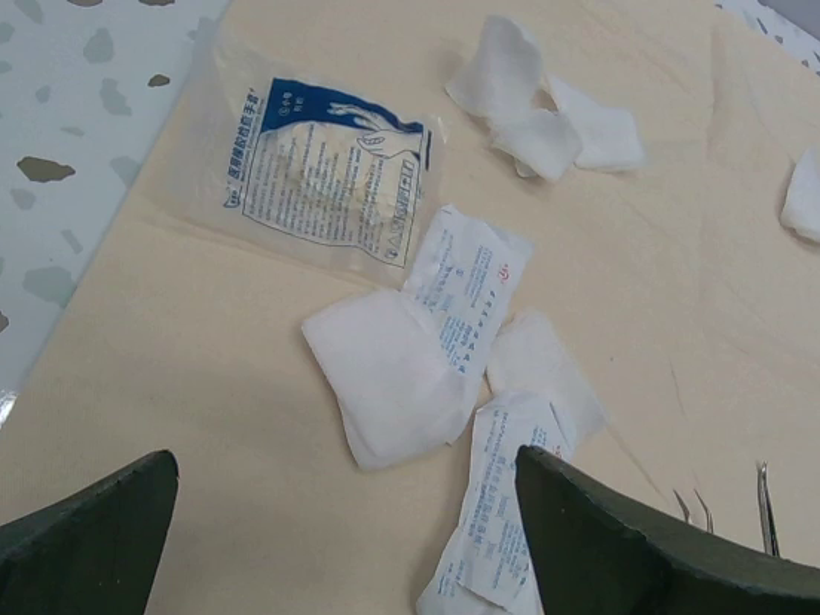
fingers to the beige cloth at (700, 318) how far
around 27.9 cm
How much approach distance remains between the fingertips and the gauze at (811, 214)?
around 26.0 cm
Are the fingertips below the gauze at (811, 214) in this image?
yes
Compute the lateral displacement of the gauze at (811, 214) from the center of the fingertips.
right by 31.3 cm
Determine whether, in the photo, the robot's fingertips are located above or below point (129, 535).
above
